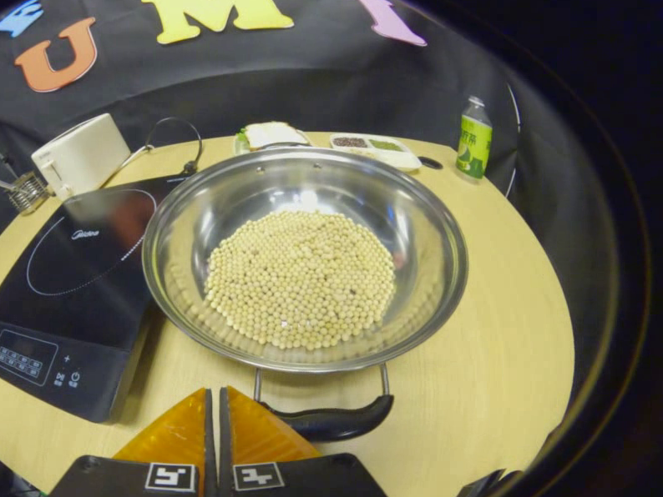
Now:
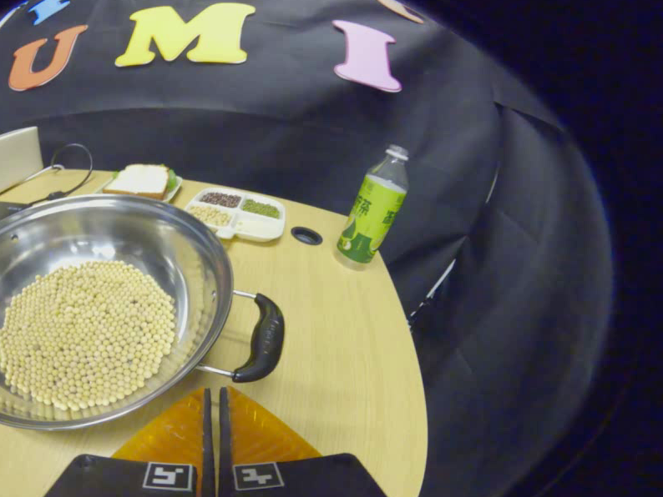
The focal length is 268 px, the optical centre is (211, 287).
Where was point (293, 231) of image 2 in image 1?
[420, 160]
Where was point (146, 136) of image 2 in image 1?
[229, 102]
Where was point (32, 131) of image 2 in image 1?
[107, 118]
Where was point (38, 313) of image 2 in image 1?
[323, 260]
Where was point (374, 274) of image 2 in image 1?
[489, 187]
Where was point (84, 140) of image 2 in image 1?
[162, 118]
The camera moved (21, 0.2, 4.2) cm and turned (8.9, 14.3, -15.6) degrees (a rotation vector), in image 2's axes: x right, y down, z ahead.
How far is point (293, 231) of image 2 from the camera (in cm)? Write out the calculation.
Same point in image 1: (420, 160)
Lens distortion: too large to triangulate
Estimated depth: about 41.7 cm
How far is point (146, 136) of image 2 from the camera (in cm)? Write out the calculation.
Same point in image 1: (229, 102)
Lens distortion: too large to triangulate
Estimated depth: about 57.9 cm
